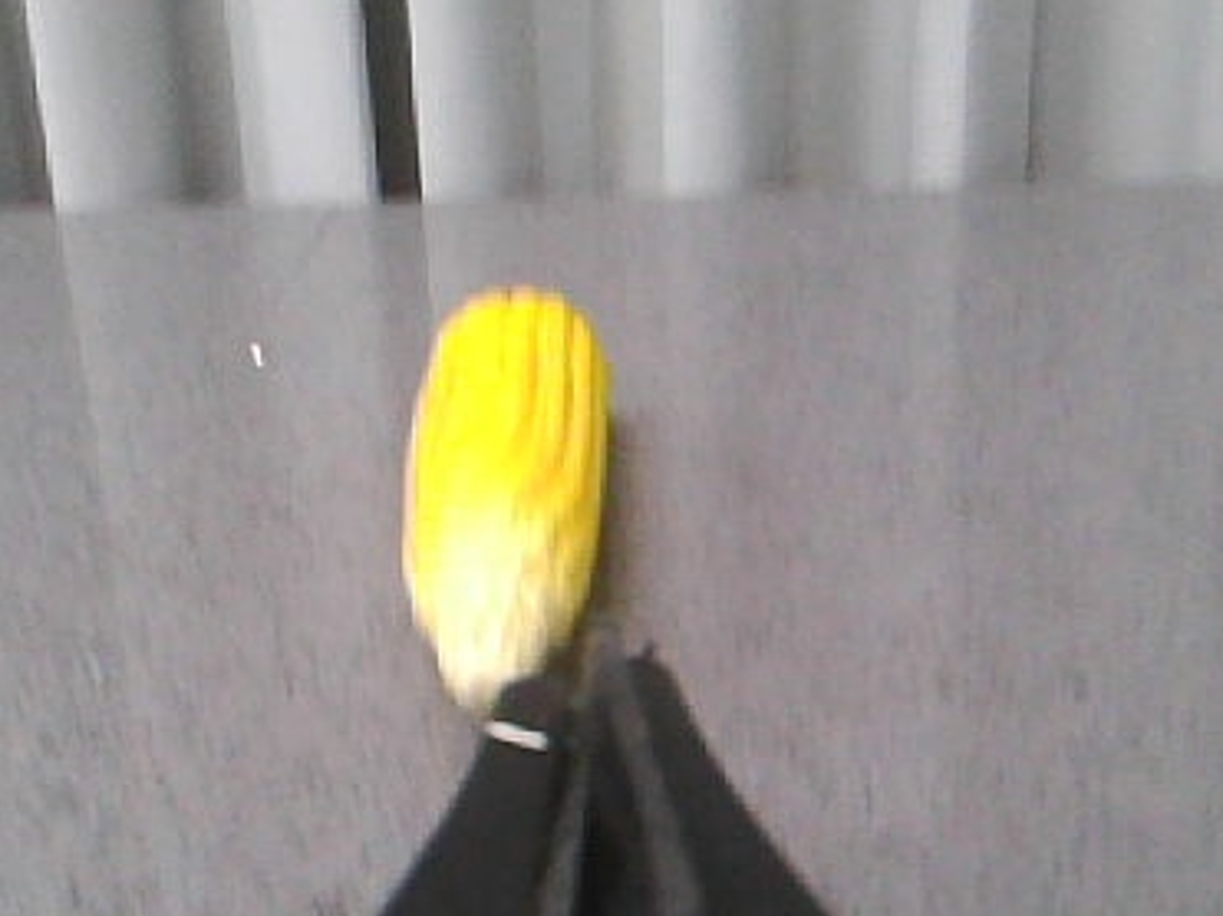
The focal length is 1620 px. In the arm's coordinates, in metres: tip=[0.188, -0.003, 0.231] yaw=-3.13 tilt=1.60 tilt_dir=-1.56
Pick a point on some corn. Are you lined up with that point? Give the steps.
Corn: at (512, 420)
Where the gripper would land if lowered vertically: below the picture
Gap right in the picture ≈ -0.022 m
Gap up in the picture ≈ 0.263 m
Picture right, in the arm's axes = (cos(yaw), sin(yaw)) = (cos(-3.13), sin(-3.13)) = (-1.000, -0.012)
Picture up, in the arm's axes = (-sin(yaw), cos(yaw)) = (0.012, -1.000)
Move = gap right × picture right + gap up × picture up = -0.022 × (-1.000, -0.012) + 0.263 × (0.012, -1.000) = (0.025, -0.263) m
Goal = tip + move = (0.188, -0.003) + (0.025, -0.263) = (0.213, -0.266) m
Length of the move = √(0.025² + (-0.263)²) = 0.264 m
Lined up (within 0.02 m)? 0.264 ≥ 0.02, so no
